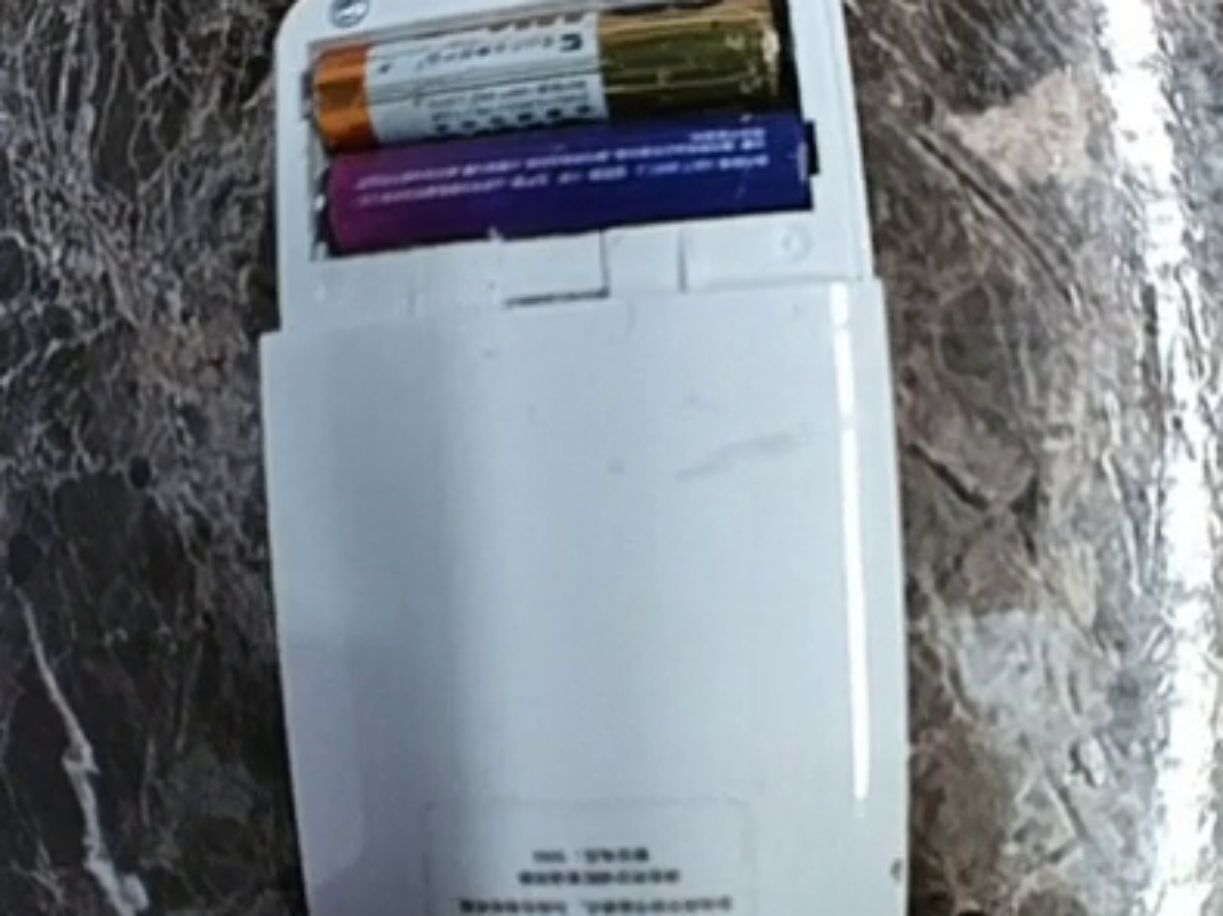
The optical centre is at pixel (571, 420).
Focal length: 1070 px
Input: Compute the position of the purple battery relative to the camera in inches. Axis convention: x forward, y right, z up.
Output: (3.5, 0.0, 0.8)
